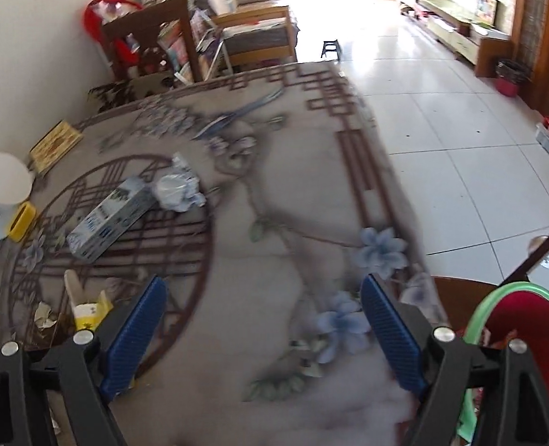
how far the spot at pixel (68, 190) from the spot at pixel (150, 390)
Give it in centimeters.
44.3 centimeters.

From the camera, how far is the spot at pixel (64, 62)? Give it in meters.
0.737 meters.

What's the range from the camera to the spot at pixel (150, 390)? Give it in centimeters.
25.4 centimeters.

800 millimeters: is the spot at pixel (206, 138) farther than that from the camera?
No.

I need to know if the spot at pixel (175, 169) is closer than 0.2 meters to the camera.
No.

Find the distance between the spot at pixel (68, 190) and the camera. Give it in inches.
18.9 inches.

